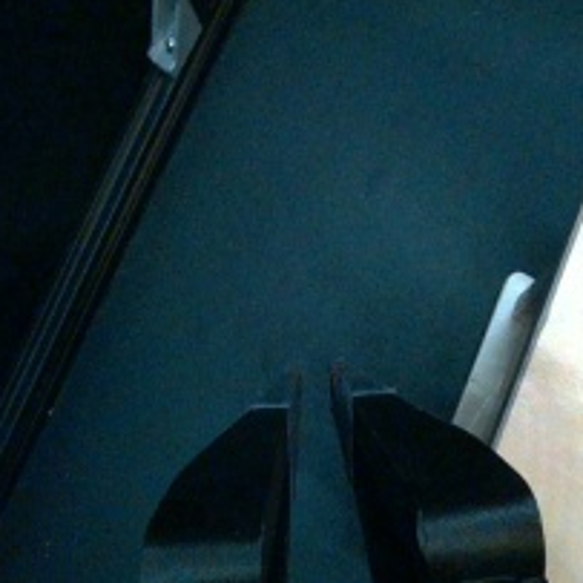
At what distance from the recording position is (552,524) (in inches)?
4.92

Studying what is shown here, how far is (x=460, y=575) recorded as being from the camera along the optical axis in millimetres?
68

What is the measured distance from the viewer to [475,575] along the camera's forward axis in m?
0.068

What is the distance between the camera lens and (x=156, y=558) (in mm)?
69

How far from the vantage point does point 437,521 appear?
70mm

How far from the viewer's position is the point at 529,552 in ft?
0.225
